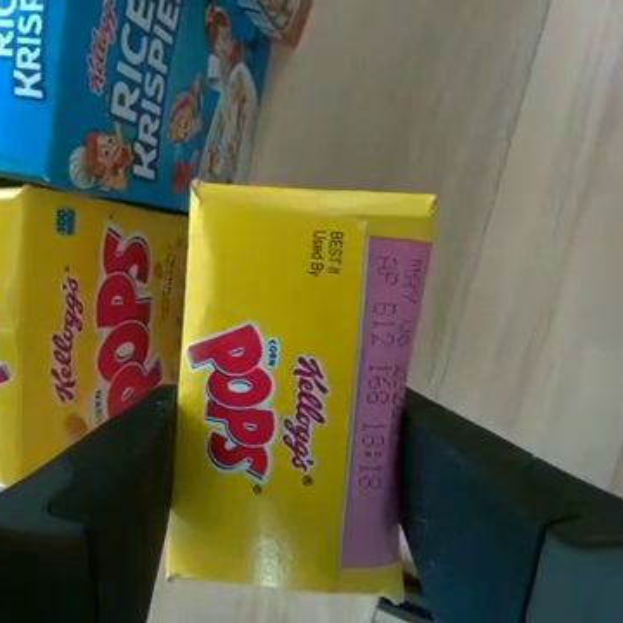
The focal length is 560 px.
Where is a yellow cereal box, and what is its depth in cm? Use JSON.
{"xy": [307, 262], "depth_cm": 9.1}
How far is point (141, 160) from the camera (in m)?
0.15
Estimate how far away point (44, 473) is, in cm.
6.8
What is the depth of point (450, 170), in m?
0.20
